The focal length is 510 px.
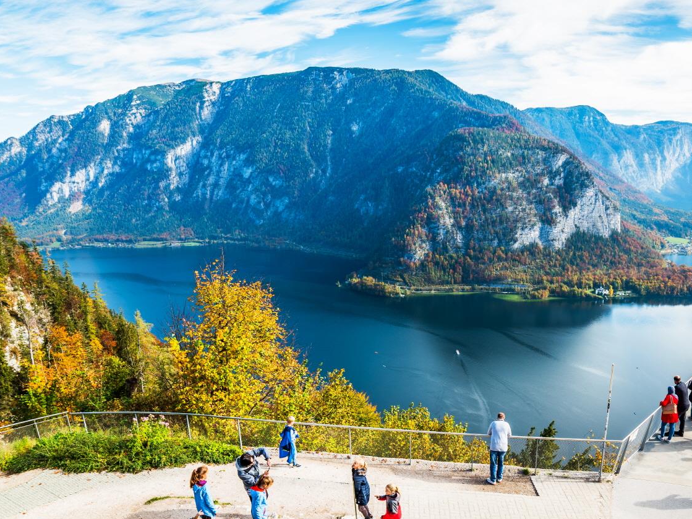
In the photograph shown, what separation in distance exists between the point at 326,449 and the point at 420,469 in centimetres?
332

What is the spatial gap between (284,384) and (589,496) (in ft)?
72.2

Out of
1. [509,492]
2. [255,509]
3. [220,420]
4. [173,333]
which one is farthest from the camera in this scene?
[173,333]

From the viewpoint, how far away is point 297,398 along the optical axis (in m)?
29.0

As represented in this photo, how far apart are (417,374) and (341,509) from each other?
68.2 m

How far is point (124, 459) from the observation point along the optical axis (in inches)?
555

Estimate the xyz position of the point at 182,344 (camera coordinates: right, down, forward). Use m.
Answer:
(-9.80, 5.49, 32.45)

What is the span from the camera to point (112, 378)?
3723 centimetres

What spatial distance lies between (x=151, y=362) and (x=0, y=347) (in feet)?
47.7

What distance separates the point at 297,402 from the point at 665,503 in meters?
20.7

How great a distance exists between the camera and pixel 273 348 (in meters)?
26.9

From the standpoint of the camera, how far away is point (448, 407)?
64192mm

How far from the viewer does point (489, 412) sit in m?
61.4

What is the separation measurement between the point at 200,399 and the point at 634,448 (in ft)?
57.8

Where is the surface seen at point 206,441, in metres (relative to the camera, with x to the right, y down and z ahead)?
(-4.12, 5.64, 15.55)

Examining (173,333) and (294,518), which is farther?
(173,333)

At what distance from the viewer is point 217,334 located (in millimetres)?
24037

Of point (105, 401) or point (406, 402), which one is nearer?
point (105, 401)

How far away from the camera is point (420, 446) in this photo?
57.6 ft

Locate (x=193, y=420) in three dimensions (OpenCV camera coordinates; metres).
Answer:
(-5.32, 5.89, 18.50)

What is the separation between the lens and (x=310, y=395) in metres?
34.5

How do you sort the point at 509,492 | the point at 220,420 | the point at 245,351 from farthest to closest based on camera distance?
1. the point at 245,351
2. the point at 220,420
3. the point at 509,492

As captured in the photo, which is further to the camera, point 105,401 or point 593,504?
point 105,401
